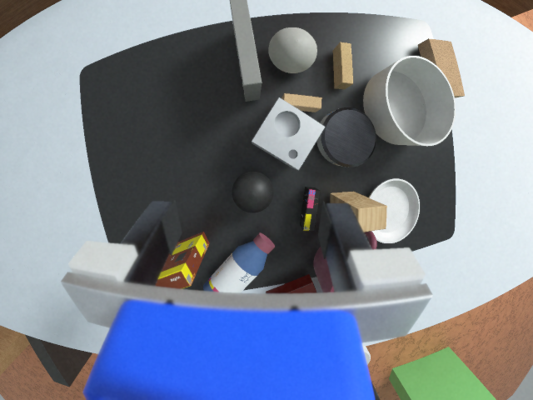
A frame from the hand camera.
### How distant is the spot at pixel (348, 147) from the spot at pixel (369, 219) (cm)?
approximately 11 cm

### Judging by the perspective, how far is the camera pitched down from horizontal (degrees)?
approximately 79 degrees

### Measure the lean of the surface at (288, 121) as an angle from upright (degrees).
approximately 90 degrees

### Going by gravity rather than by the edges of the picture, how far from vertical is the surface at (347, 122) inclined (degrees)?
approximately 90 degrees

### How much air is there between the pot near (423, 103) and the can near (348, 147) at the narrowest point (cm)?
approximately 1 cm

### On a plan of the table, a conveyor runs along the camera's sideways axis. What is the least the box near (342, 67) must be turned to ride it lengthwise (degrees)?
approximately 90 degrees

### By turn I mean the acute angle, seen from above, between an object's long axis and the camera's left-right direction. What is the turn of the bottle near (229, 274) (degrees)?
approximately 49 degrees

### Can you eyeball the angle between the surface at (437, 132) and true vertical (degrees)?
approximately 1 degree

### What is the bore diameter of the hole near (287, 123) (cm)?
approximately 3 cm

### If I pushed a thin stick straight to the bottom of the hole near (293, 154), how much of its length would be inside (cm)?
approximately 1 cm

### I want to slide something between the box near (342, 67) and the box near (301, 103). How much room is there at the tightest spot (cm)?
approximately 4 cm

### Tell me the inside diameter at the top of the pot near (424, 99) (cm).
approximately 12 cm

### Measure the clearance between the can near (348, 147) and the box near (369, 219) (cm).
approximately 4 cm

